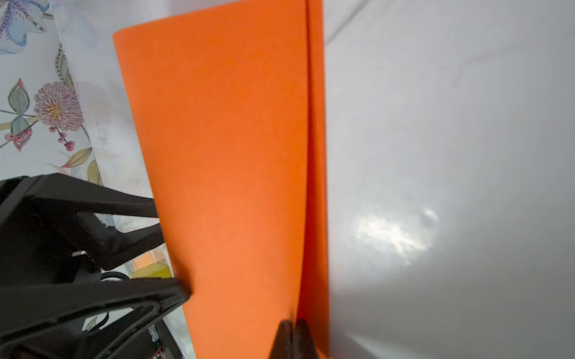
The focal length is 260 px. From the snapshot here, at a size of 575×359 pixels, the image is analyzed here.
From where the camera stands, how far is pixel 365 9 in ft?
0.17

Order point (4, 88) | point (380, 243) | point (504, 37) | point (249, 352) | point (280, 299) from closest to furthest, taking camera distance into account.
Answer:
point (504, 37) → point (380, 243) → point (280, 299) → point (249, 352) → point (4, 88)

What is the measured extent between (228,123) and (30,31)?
65.9 centimetres

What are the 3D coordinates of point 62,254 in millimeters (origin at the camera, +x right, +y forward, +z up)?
(-132, 154, -42)

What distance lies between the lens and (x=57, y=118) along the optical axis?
540 millimetres

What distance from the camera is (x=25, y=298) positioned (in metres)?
0.10

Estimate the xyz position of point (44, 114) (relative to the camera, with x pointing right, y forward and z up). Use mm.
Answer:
(-483, 526, 120)

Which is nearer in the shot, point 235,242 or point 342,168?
point 342,168

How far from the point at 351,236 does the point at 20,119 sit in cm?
69.5

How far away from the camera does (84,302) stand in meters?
0.10

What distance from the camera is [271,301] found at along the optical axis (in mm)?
98

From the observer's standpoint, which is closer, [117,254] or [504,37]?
[504,37]

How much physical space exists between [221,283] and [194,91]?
7.5cm

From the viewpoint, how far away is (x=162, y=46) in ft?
0.30

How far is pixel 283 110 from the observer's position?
7.2 cm

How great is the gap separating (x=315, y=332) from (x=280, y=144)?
0.06 metres

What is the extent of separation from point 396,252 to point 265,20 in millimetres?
63

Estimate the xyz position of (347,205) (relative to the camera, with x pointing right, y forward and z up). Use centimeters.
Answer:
(1.6, 6.9, -0.6)

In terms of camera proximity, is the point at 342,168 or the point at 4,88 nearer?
the point at 342,168

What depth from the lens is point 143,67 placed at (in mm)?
102

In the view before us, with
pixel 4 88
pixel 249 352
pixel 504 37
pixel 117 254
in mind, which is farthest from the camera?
pixel 4 88

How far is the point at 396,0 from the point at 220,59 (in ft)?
0.17

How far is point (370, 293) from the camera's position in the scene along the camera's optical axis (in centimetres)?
7.1
